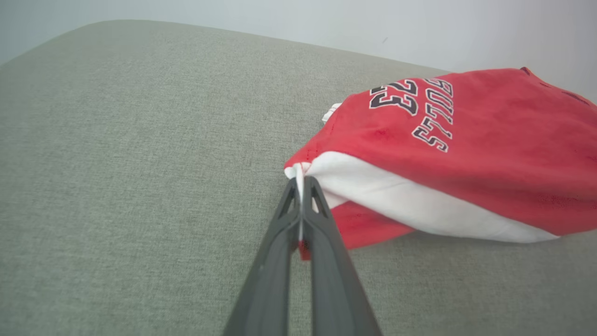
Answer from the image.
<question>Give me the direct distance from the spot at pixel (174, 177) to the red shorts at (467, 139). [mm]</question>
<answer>They're about 212 millimeters apart.</answer>
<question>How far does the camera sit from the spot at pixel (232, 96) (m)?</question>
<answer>Its depth is about 0.230 meters.</answer>
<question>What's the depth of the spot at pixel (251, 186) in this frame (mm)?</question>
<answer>Somewhere near 170 millimeters.</answer>
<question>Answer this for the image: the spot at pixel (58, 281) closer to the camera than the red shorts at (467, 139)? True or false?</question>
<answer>true</answer>
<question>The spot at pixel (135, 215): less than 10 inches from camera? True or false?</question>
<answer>true</answer>
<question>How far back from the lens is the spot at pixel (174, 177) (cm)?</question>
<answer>Approximately 16.4 centimeters.</answer>
